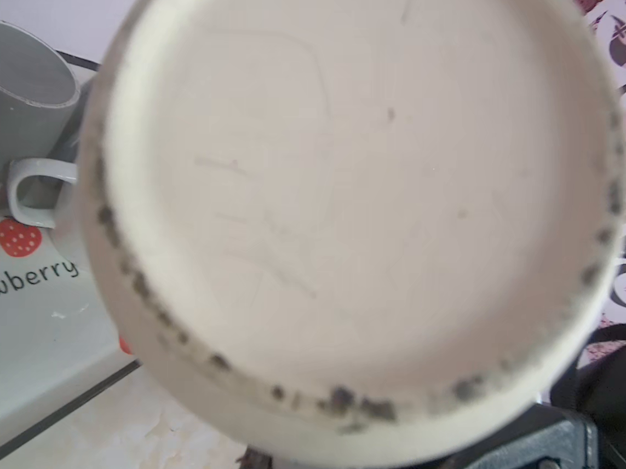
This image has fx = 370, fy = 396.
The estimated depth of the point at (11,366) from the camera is 253 mm.
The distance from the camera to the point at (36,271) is 300 mm.
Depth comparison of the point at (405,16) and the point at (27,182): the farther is the point at (27,182).
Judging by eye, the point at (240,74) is 49 mm from the camera.
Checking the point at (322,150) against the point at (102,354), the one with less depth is the point at (322,150).
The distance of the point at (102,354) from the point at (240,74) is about 327 mm.
